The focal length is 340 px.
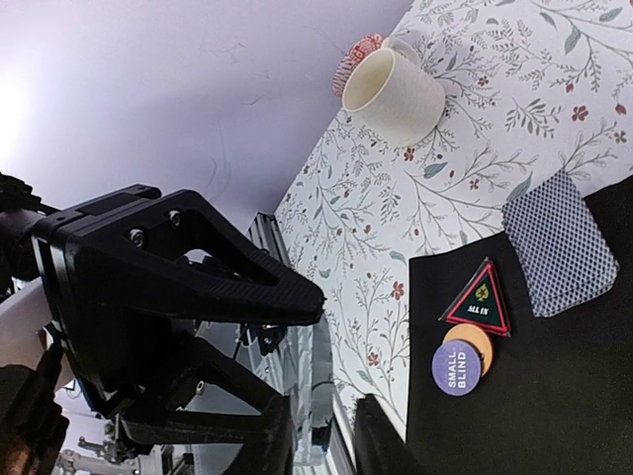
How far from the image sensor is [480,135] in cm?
30.6

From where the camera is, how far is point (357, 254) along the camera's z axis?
1.356 ft

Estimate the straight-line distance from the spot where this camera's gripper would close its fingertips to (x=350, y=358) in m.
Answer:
0.287

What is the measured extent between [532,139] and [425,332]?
20.1 cm

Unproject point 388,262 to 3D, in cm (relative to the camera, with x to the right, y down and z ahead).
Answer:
(7.7, 3.0, 36.5)

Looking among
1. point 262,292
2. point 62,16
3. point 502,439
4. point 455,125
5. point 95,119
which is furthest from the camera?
point 95,119

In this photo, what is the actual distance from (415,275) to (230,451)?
1.607 feet

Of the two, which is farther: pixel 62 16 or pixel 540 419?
pixel 62 16

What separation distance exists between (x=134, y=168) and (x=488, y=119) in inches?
23.97

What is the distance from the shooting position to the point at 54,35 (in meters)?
0.386

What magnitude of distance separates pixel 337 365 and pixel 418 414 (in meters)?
0.138

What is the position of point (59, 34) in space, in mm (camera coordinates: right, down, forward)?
(-446, -347, 389)

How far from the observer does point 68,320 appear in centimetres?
9.7

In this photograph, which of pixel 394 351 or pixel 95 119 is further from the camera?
pixel 95 119

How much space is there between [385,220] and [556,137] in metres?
0.213

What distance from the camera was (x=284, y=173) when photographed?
693 mm

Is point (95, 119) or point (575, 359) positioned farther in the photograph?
point (95, 119)

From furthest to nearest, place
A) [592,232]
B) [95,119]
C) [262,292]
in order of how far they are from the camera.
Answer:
1. [95,119]
2. [592,232]
3. [262,292]

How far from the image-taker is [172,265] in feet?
0.312

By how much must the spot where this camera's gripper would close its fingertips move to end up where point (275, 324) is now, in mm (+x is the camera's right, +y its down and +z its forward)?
(-14, -26, 5)

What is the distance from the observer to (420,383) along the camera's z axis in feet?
0.878

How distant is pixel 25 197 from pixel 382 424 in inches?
9.94

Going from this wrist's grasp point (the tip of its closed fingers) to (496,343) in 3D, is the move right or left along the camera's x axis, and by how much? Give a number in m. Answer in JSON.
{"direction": "right", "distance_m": 0.139}

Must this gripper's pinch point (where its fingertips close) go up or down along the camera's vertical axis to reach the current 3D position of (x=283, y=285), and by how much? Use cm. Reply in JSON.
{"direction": "up", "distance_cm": 3.7}

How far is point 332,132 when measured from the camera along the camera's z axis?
564 mm

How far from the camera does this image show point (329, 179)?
525 mm

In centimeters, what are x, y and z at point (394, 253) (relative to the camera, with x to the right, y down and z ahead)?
(8.3, 2.0, 36.2)
